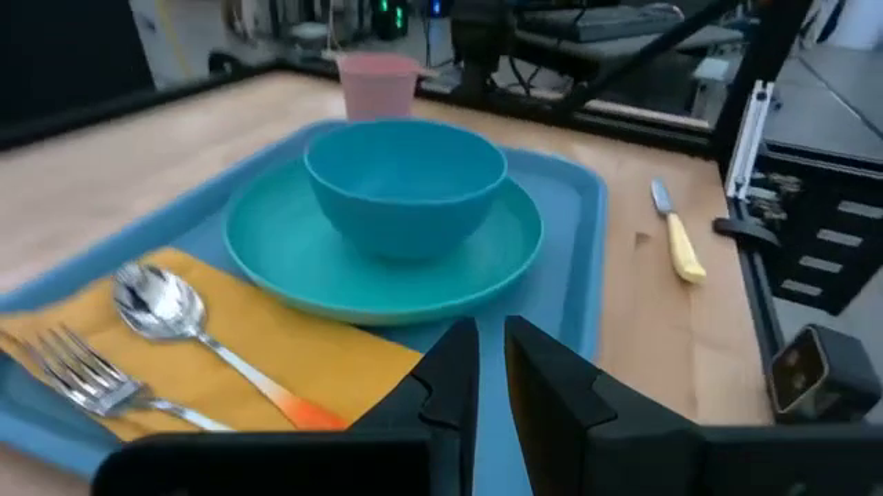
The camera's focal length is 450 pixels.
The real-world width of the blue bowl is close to 0.123 metres.
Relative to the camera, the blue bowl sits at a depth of 0.401 metres.
